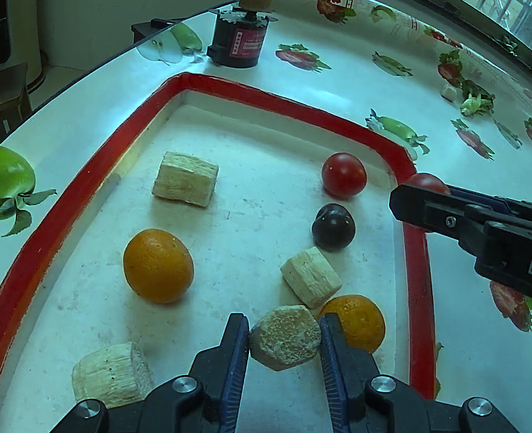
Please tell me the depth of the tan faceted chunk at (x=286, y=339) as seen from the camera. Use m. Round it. About 0.11 metres from the camera.
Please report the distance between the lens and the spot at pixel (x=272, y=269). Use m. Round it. It's 0.18 metres away.
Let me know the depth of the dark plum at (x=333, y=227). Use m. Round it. The dark plum at (x=333, y=227) sits about 0.19 metres away.
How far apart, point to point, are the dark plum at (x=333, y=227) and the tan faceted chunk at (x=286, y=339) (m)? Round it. That's roughly 0.09 metres.
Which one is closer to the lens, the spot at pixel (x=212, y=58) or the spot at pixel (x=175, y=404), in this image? The spot at pixel (x=175, y=404) is the nearer one.
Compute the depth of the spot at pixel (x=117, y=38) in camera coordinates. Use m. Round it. About 1.41 metres.
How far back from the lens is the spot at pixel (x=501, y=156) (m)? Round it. 0.39 metres or so.
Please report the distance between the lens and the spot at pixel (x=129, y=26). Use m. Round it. Around 1.35 metres.
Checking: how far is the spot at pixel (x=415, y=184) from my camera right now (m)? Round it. Roughly 0.16 metres.
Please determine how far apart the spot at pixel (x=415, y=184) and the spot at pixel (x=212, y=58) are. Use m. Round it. Just about 0.27 metres.
